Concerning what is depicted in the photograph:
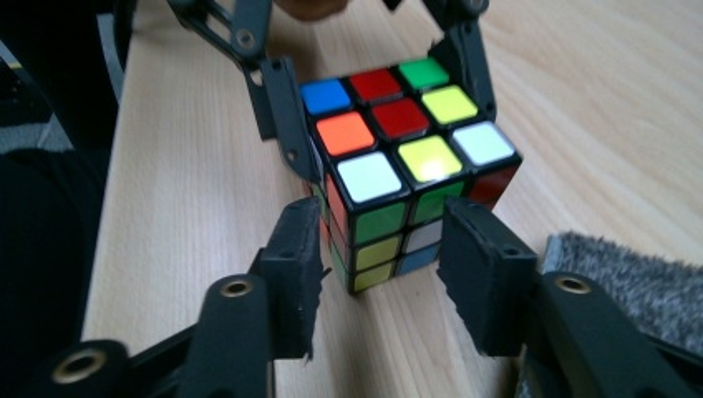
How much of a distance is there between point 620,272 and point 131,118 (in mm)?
232

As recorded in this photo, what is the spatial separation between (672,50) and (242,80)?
0.930 ft

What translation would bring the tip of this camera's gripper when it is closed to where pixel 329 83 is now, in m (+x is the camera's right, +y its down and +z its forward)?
(-0.016, -0.046, 0.011)

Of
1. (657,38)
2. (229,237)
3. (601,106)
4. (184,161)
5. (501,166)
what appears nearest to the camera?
(501,166)

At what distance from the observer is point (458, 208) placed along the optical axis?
0.086 m

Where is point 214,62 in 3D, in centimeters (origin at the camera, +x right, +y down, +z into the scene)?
(-8.4, -8.5, 22.3)

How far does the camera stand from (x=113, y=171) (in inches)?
6.68

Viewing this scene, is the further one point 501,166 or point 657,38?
point 657,38

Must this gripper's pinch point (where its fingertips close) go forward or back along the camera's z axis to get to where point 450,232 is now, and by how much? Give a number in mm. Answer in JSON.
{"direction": "back", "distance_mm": 26}

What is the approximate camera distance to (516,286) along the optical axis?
0.224 feet

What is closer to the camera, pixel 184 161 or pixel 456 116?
pixel 456 116

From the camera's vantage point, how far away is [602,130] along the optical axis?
0.639 feet

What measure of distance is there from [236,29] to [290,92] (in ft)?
0.079

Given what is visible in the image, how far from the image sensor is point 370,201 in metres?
0.086

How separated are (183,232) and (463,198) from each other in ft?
0.386

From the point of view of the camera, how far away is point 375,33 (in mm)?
246

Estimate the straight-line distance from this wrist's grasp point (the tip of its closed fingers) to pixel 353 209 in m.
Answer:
0.031

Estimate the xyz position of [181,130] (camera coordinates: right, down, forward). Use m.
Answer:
(-0.088, -0.036, 0.187)

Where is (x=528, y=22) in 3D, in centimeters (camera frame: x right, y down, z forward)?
(12.8, -12.8, 25.9)

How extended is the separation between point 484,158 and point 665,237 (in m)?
0.126

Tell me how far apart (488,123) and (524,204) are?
83 millimetres

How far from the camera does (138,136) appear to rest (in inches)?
7.24

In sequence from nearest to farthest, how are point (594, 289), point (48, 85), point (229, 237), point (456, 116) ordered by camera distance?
point (594, 289), point (456, 116), point (229, 237), point (48, 85)

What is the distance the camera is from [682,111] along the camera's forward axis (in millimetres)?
205

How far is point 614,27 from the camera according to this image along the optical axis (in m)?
0.258

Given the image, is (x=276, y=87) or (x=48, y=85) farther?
(x=48, y=85)

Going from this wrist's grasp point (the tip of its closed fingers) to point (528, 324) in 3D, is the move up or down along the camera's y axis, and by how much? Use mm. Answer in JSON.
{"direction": "down", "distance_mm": 17}
